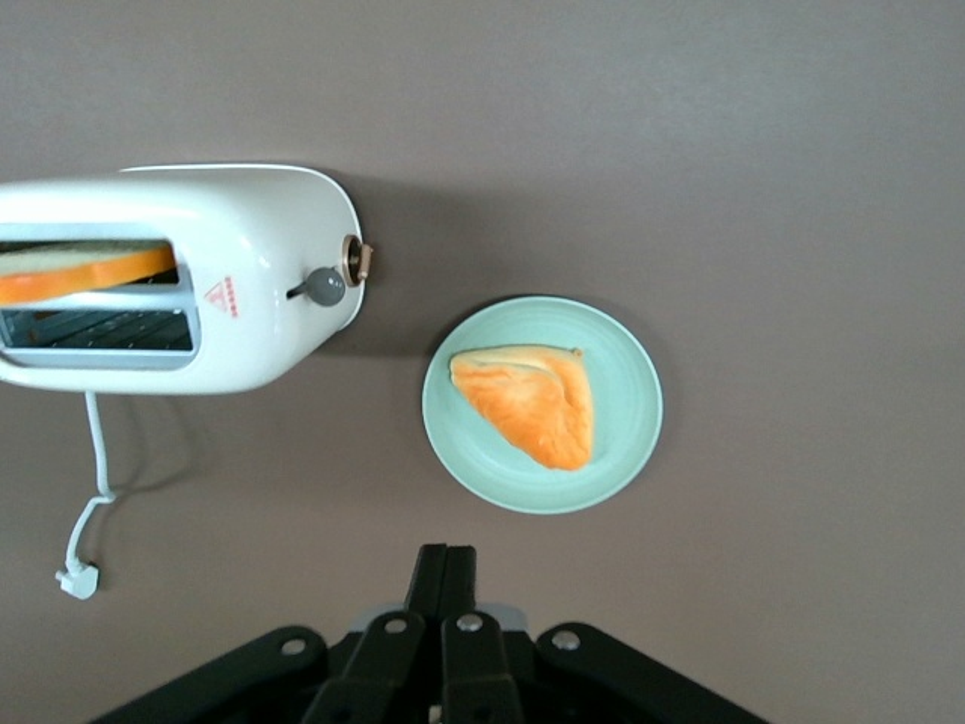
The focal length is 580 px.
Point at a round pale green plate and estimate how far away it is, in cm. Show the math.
Pixel: (498, 471)
Opposite edges: (422, 404), (661, 404)
Span in the image = 661 - 422 = 239 px
Physical span ≈ 19.9 cm
Depth = focal length × physical span / span in the image = 580 × 19.9 / 239 = 48.3 cm
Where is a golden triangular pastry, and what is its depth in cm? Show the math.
Pixel: (528, 388)
Opposite edges: (474, 408), (591, 408)
Span in the image = 591 - 474 = 117 px
Physical span ≈ 9.6 cm
Depth = focal length × physical span / span in the image = 580 × 9.6 / 117 = 47.6 cm
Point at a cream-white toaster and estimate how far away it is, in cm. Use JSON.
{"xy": [266, 282], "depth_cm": 32.8}
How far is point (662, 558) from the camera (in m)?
0.548
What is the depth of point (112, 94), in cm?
45.4
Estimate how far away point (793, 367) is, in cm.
47.1
